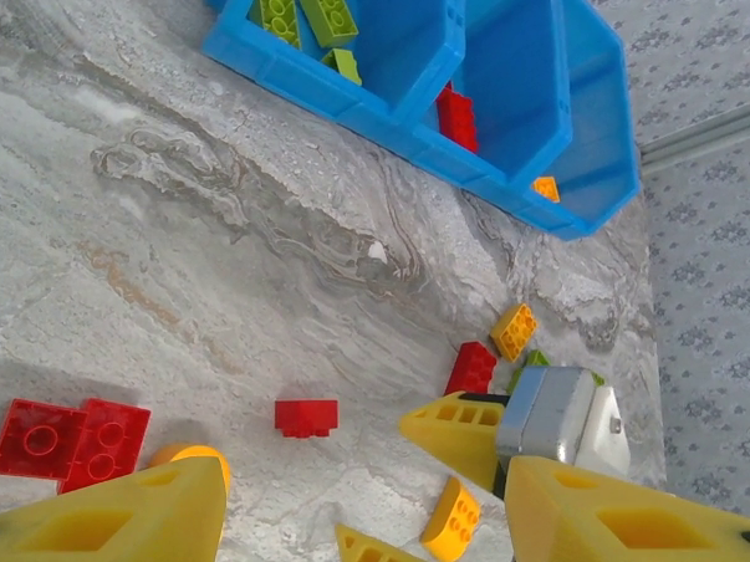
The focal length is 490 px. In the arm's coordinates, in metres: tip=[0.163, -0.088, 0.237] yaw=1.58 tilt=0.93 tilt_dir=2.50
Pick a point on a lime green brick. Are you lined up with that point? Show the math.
Lime green brick: at (331, 19)
Spot straight below the gripper: (113, 444)
Gap right in the picture ≈ 0.126 m
Gap up in the picture ≈ 0.336 m
Picture right, in the arm's axes = (cos(yaw), sin(yaw)) = (cos(1.58), sin(1.58)) = (-0.009, 1.000)
Picture up, in the arm's axes = (-sin(yaw), cos(yaw)) = (-1.000, -0.009)
Move = gap right · picture right + gap up · picture up = 0.126 · (-0.009, 1.000) + 0.336 · (-1.000, -0.009) = (-0.337, 0.123) m
New position = tip + move = (0.163, -0.088) + (-0.337, 0.123) = (-0.174, 0.035) m
Distance to move = √((-0.337)² + 0.123²) = 0.359 m
Lined up (within 0.02 m)? 0.359 ≥ 0.02, so no
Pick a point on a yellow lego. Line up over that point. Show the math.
Yellow lego: at (447, 535)
Spot straight below the gripper: (113, 444)
Gap right in the picture ≈ 0.257 m
Gap up in the picture ≈ -0.077 m
Picture right, in the arm's axes = (cos(yaw), sin(yaw)) = (cos(1.58), sin(1.58)) = (-0.009, 1.000)
Picture up, in the arm's axes = (-sin(yaw), cos(yaw)) = (-1.000, -0.009)
Move = gap right · picture right + gap up · picture up = 0.257 · (-0.009, 1.000) + (-0.077) · (-1.000, -0.009) = (0.075, 0.258) m
New position = tip + move = (0.163, -0.088) + (0.075, 0.258) = (0.238, 0.170) m
Distance to move = √(0.075² + 0.258²) = 0.269 m
Lined up to begin with (within 0.02 m)? 0.269 ≥ 0.02, so no
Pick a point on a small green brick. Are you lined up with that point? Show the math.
Small green brick: at (342, 61)
Spot straight below the gripper: (113, 444)
Gap right in the picture ≈ 0.132 m
Gap up in the picture ≈ 0.291 m
Picture right, in the arm's axes = (cos(yaw), sin(yaw)) = (cos(1.58), sin(1.58)) = (-0.009, 1.000)
Picture up, in the arm's axes = (-sin(yaw), cos(yaw)) = (-1.000, -0.009)
Move = gap right · picture right + gap up · picture up = 0.132 · (-0.009, 1.000) + 0.291 · (-1.000, -0.009) = (-0.292, 0.129) m
New position = tip + move = (0.163, -0.088) + (-0.292, 0.129) = (-0.129, 0.041) m
Distance to move = √((-0.292)² + 0.129²) = 0.319 m
Lined up (within 0.02 m)? 0.319 ≥ 0.02, so no
